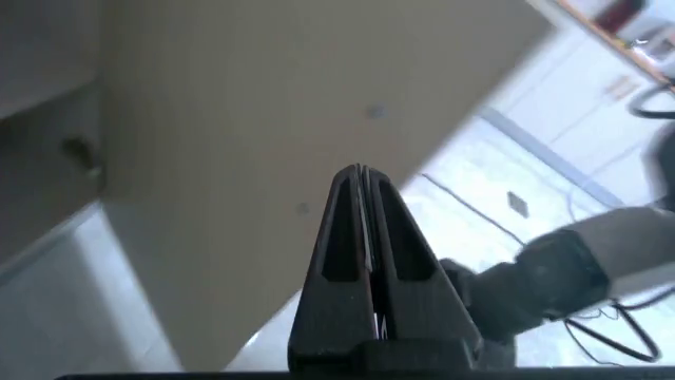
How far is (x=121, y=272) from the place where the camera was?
711mm

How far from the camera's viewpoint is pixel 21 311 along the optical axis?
0.586 m

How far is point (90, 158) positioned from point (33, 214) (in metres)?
0.161

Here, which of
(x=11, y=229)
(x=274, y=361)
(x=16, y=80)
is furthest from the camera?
(x=274, y=361)

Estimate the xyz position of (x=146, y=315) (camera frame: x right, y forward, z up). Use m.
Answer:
(-0.389, 0.687, -0.242)

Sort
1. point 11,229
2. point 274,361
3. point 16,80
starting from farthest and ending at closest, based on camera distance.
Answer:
point 274,361, point 11,229, point 16,80

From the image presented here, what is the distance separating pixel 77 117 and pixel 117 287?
0.358m

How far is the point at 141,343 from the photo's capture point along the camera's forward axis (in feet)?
2.160

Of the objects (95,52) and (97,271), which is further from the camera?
(97,271)

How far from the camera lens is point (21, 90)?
388mm

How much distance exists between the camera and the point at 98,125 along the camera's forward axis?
1.661 ft

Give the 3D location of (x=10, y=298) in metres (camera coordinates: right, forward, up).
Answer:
(-0.572, 0.589, -0.179)

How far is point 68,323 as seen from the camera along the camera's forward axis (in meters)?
0.612

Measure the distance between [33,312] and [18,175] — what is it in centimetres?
24.6

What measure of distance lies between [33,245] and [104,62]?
36.4cm

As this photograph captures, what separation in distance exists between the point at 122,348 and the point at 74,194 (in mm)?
304

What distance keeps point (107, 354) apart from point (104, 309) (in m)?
0.083

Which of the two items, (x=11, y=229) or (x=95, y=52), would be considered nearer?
(x=95, y=52)

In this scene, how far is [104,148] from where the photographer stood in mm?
532

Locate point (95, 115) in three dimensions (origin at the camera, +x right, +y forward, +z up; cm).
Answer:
(-35.6, 49.6, 11.7)

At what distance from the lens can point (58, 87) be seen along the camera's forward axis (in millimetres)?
415

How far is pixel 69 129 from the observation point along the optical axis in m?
0.532
